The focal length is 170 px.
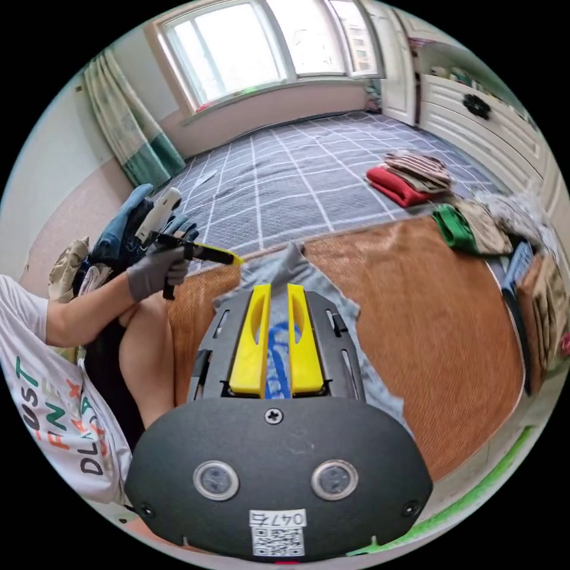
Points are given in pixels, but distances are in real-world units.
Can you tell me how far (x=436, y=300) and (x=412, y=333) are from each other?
0.116 m

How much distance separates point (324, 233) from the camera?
0.470 meters

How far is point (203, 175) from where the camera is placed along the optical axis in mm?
948

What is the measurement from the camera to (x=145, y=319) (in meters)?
0.319

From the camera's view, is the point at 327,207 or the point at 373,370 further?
the point at 327,207

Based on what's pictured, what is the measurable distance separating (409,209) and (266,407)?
668 mm

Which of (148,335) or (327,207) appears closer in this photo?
(148,335)

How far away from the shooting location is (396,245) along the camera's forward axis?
405 mm

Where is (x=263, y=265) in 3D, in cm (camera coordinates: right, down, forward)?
(-6.5, -6.5, 44.6)

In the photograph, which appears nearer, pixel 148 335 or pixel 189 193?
pixel 148 335

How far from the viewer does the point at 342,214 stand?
49.5 centimetres

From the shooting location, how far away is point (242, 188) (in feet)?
2.264

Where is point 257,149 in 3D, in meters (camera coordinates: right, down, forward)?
(-0.222, -1.013, 0.949)

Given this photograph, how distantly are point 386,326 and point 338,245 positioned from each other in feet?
0.808

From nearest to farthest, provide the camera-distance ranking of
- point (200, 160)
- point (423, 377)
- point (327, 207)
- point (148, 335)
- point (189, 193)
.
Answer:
point (423, 377)
point (148, 335)
point (327, 207)
point (189, 193)
point (200, 160)

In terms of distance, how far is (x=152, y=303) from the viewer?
0.356 metres

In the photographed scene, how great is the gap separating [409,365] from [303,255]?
0.374 m

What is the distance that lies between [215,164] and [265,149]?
1.334 feet

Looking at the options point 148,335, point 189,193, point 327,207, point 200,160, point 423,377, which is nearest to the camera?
point 423,377

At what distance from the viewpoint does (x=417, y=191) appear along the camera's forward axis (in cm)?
43.0

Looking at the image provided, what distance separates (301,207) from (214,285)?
39.1cm

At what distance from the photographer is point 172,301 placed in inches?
17.97

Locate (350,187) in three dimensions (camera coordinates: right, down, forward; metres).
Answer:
(0.245, -0.403, 0.559)
